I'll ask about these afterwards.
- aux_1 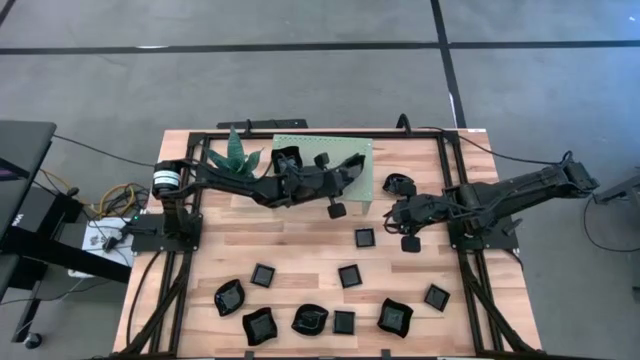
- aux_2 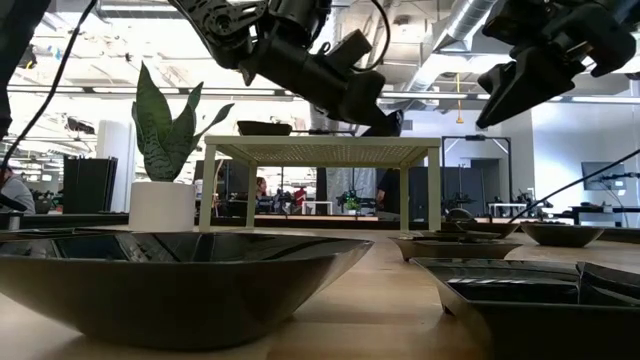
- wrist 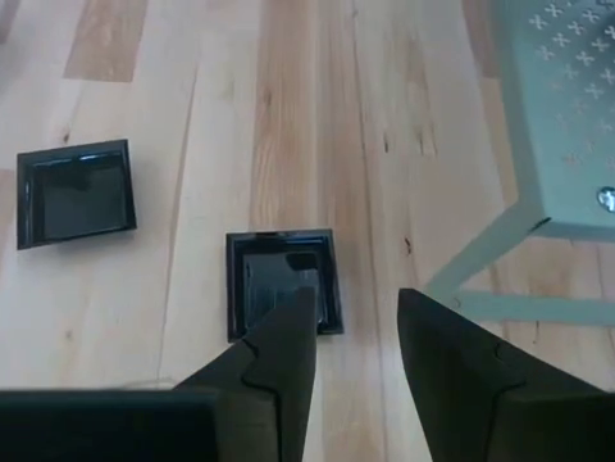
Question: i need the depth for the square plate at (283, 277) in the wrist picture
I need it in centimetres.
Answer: roughly 24.2 cm

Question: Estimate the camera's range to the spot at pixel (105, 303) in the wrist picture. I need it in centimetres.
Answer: roughly 23.4 cm

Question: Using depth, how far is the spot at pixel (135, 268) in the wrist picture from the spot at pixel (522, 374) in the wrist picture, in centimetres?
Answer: roughly 22.5 cm

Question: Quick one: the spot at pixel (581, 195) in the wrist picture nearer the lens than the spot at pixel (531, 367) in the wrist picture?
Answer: no

